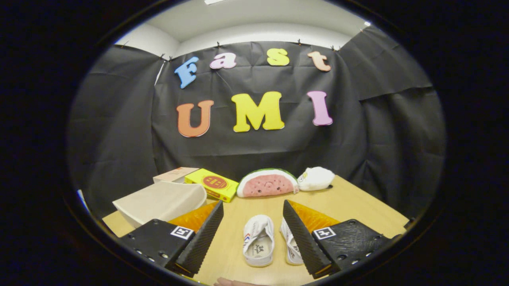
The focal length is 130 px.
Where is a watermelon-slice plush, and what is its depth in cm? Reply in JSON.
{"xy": [267, 183], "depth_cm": 54.8}
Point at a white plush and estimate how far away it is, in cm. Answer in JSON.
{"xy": [316, 178], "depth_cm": 54.0}
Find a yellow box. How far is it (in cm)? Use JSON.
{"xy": [212, 183], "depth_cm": 58.1}
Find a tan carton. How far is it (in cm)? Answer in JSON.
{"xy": [175, 174], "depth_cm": 59.8}
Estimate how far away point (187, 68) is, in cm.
89.6
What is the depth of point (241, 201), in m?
0.53
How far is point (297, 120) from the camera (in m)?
0.85
